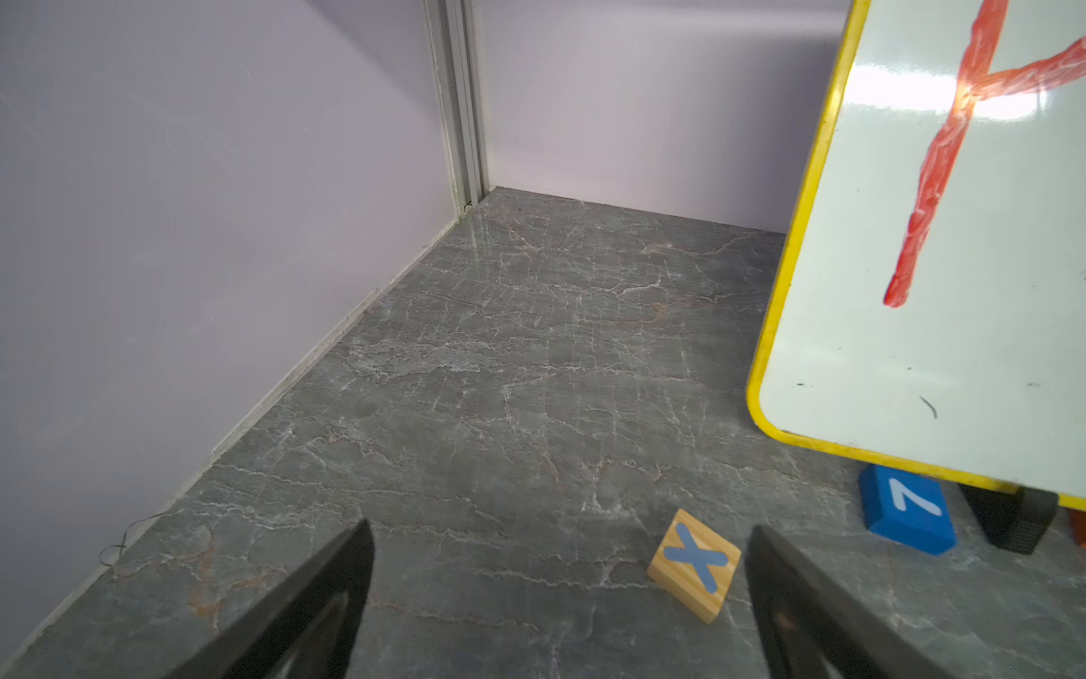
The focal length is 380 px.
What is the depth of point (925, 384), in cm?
18.1
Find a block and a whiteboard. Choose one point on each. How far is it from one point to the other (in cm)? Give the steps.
Block: pixel (696, 559), depth ≈ 16.7 cm
Whiteboard: pixel (933, 380), depth ≈ 18.0 cm
Offset across the image ≈ 13.8 cm
Depth offset = 18.0 − 16.7 = 1.3 cm
Straight-line distance = √(offset across the image² + depth offset²) = √(13.8² + 1.3²) = 13.9 cm
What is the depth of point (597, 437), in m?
0.225
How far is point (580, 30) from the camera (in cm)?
36.1
